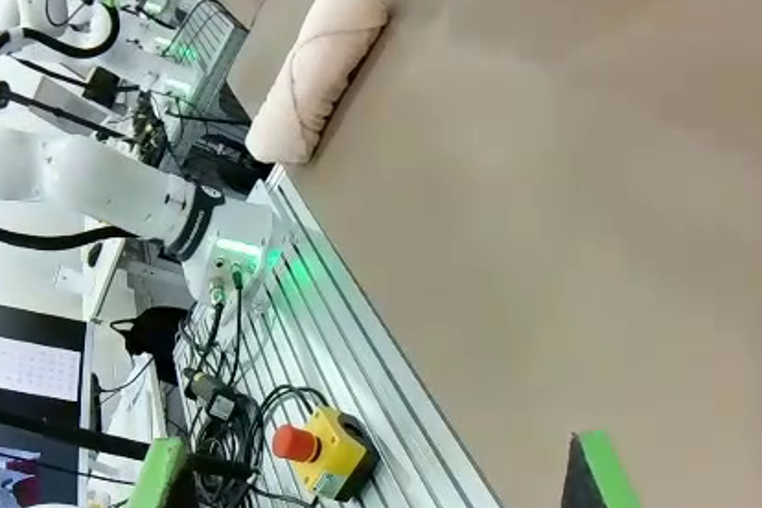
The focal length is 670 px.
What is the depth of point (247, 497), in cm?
89.6
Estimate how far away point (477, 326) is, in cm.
44.4
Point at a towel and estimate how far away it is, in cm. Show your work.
Pixel: (346, 15)
Opposite edges: (286, 59), (343, 90)
Size in the image = sqrt((343 - 286)^2 + (90 - 59)^2) = 65 px
Real size ≈ 7.0 cm
Distance = focal length * real size / size in the image = 670 * 7.0 / 65 = 72.2 cm
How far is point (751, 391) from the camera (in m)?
0.280
